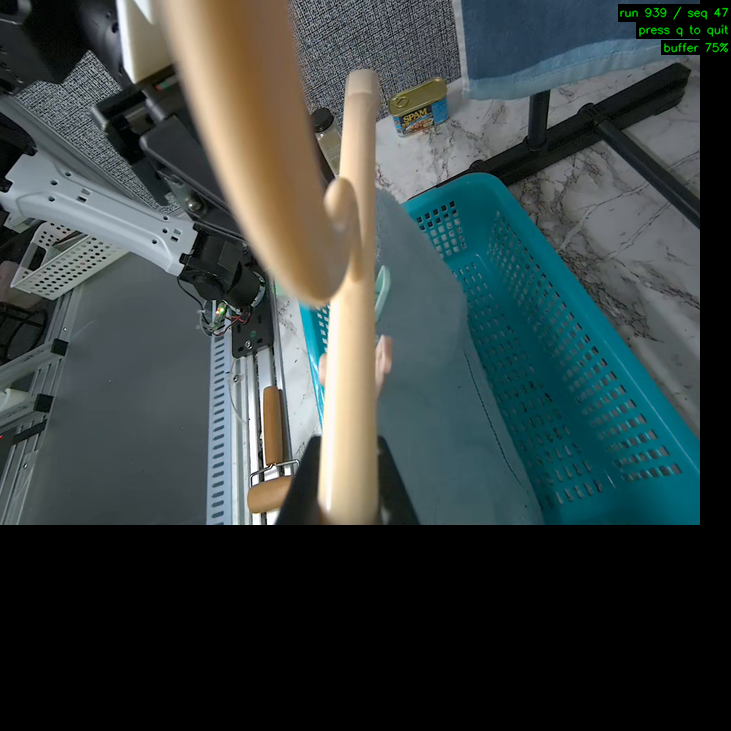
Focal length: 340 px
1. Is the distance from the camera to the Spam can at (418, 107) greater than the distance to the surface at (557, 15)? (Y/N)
Y
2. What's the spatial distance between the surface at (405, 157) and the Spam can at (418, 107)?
80 millimetres
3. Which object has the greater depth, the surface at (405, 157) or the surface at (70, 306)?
the surface at (70, 306)
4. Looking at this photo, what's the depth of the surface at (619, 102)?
449 millimetres
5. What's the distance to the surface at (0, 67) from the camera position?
206 millimetres
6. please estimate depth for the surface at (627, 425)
269 millimetres
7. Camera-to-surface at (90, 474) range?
527 millimetres
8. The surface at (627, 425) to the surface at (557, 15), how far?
304 millimetres
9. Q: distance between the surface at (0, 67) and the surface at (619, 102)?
626 millimetres
